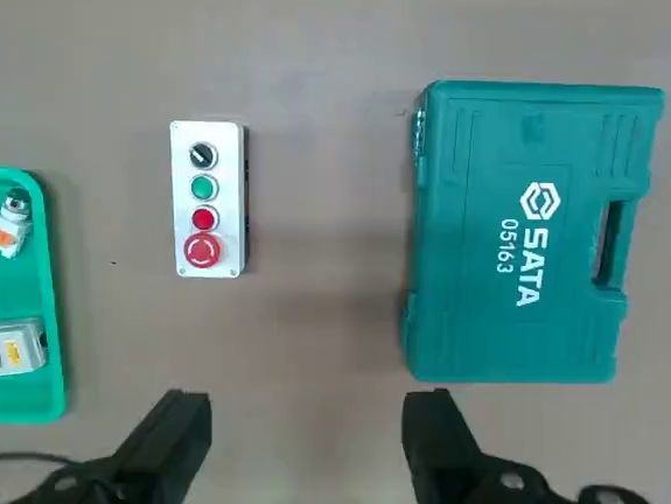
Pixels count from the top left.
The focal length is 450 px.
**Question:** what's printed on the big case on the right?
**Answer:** it has a white hexagon-shaped logo, the word sata and the number 05163.

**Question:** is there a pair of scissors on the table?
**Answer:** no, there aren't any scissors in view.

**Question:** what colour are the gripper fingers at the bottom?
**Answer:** the gripper fingers are black.

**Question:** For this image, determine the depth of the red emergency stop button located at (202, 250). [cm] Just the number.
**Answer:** 48.8

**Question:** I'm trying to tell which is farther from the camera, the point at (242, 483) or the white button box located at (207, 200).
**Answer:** point at (242, 483)

